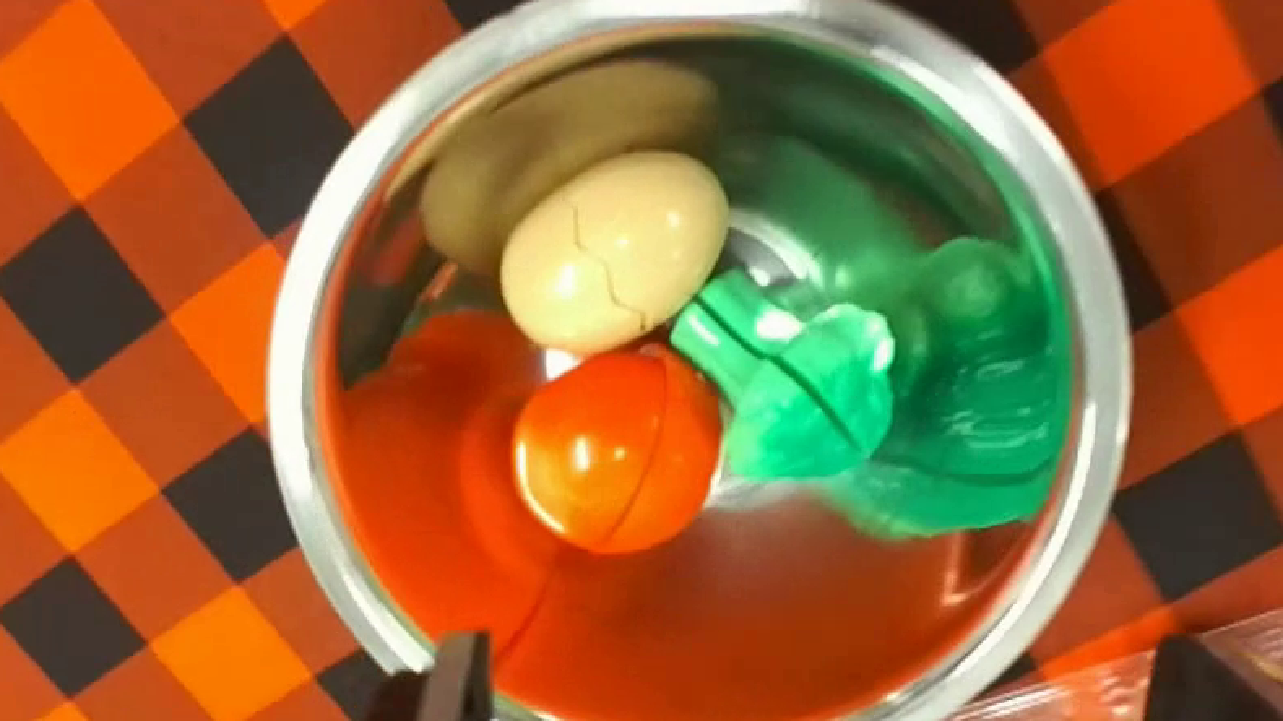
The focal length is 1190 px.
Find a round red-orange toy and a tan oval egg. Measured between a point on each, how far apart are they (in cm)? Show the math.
Round red-orange toy: pixel (613, 452), depth ~ 32.3 cm
Tan oval egg: pixel (613, 257), depth ~ 30.3 cm
Difference across the image ~ 4.8 cm
Depth difference = 32.3 - 30.3 = 2.0 cm
Total distance = sqrt(difference across the image**2 + depth difference**2) = sqrt(4.8**2 + 2.0**2) = 5.2 cm
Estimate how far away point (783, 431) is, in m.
0.312
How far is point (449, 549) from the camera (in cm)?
33.2
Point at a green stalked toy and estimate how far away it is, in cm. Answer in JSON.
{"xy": [816, 400], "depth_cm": 30.9}
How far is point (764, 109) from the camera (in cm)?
29.5
